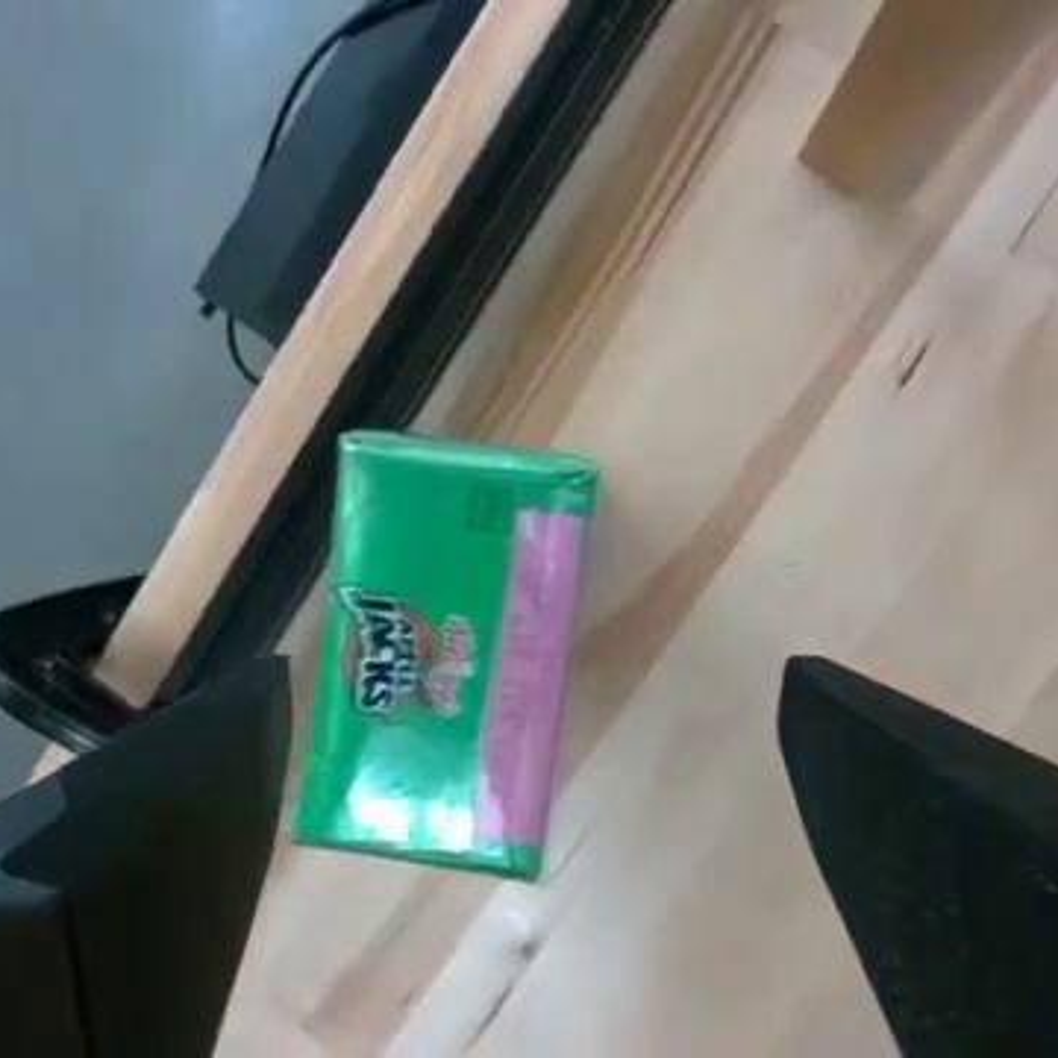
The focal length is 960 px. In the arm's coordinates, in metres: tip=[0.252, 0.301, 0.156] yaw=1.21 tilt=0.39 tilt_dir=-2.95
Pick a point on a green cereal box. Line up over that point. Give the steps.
Green cereal box: at (459, 518)
Where the gripper would land: (583, 650)
Gap right in the image ≈ -0.019 m
Gap up in the image ≈ 0.021 m
Image right, in the arm's axes = (cos(yaw), sin(yaw)) = (cos(1.21), sin(1.21)) = (0.353, 0.936)
Image up, in the arm's axes = (-sin(yaw), cos(yaw)) = (-0.936, 0.353)
Move = gap right × image right + gap up × image up = -0.019 × (0.353, 0.936) + 0.021 × (-0.936, 0.353) = (-0.026, -0.010) m
Goal = tip + move = (0.252, 0.301) + (-0.026, -0.010) = (0.226, 0.291) m
Distance to move = √((-0.026)² + (-0.010)²) = 0.028 m
Already lined up (within 0.02 m)? 0.028 ≥ 0.02, so no
